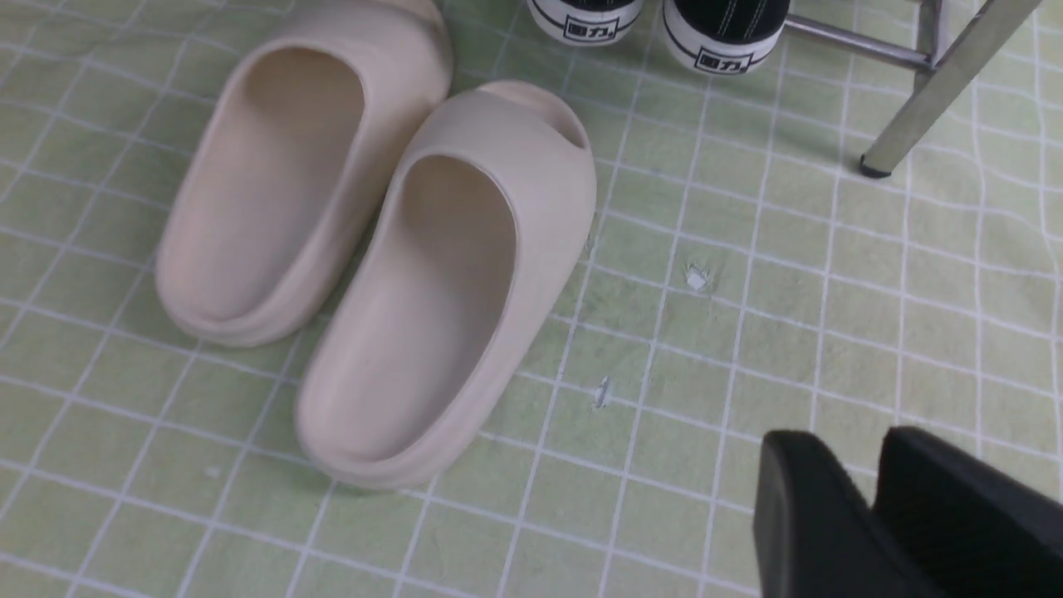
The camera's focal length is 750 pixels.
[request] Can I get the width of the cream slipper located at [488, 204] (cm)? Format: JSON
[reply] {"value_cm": 10}
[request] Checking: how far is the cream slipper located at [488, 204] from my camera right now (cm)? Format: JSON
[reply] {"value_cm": 45}
